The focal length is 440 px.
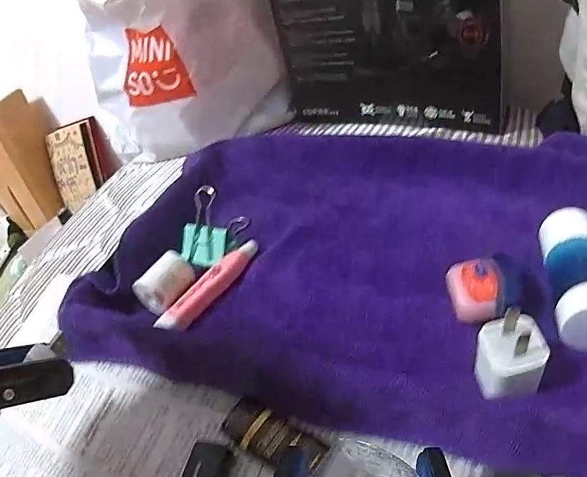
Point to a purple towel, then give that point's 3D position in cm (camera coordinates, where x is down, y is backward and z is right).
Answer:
(354, 306), at (3.8, -24.2, 3.4)

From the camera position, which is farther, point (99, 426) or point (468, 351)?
point (99, 426)

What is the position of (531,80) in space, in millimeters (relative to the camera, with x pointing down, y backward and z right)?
(-183, -397, 237)

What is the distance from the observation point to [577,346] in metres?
0.176

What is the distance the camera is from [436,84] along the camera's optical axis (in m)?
0.371

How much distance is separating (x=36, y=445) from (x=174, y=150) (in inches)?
13.34

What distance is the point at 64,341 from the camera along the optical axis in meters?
0.278

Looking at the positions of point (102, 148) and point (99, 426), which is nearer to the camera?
point (99, 426)

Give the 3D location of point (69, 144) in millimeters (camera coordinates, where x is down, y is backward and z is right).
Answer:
(-210, -789, -446)

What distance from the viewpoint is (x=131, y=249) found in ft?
1.010

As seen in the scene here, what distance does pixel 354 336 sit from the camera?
0.741 ft

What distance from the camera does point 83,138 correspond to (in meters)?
0.767

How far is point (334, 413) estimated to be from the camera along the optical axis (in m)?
0.184

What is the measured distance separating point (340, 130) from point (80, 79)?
0.562 meters

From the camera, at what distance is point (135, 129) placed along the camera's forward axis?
1.526ft

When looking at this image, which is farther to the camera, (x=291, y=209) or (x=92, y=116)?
(x=92, y=116)

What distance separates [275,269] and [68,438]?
0.569 ft
